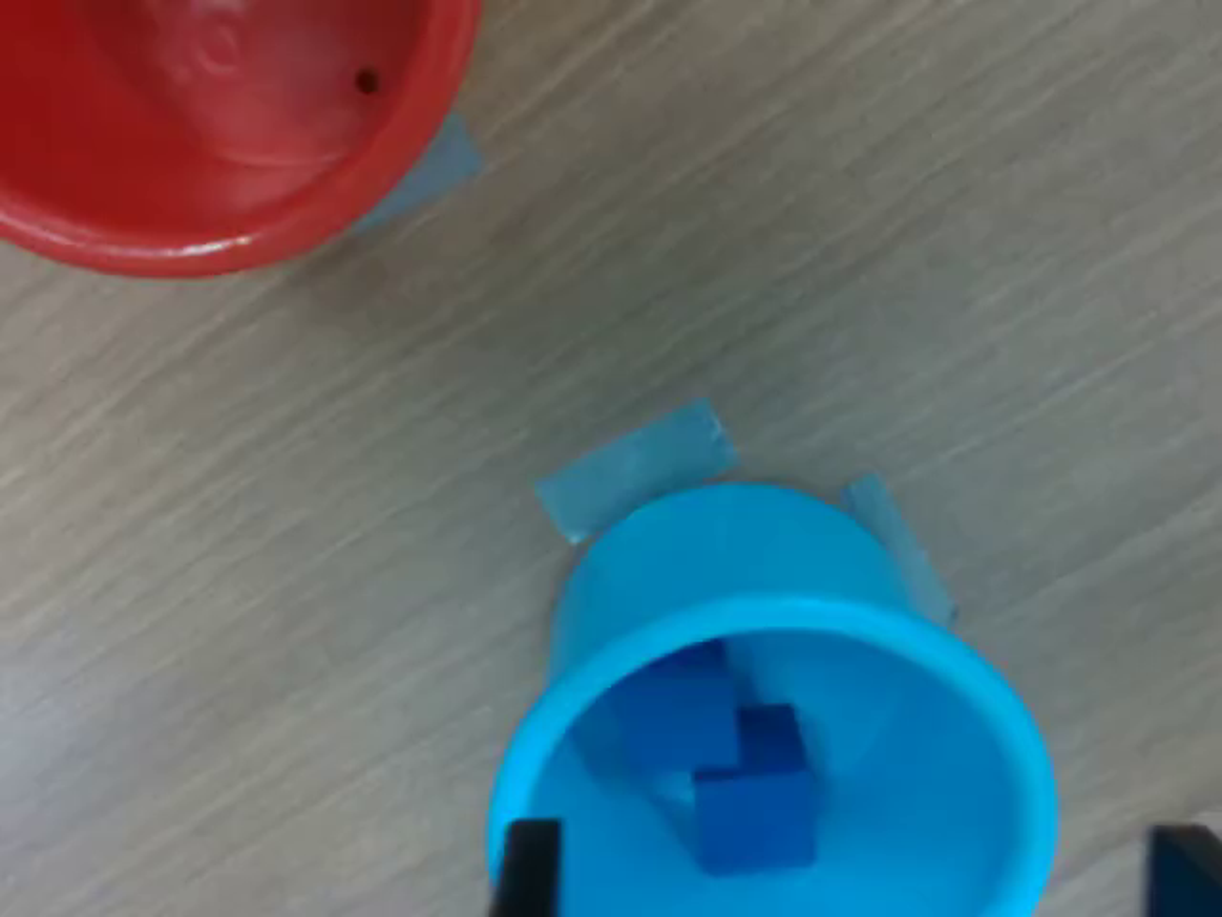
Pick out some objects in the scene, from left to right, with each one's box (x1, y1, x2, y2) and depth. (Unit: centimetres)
red cup: [0, 0, 479, 277]; 21.6 cm
blue tape strip: [353, 113, 483, 231]; 23.6 cm
blue cup: [487, 483, 1058, 917]; 24.0 cm
blue tape strip: [537, 399, 737, 543]; 25.9 cm
blue cube: [607, 642, 739, 772]; 25.3 cm
blue cube: [695, 705, 815, 875]; 25.9 cm
blue tape strip: [842, 474, 959, 627]; 26.4 cm

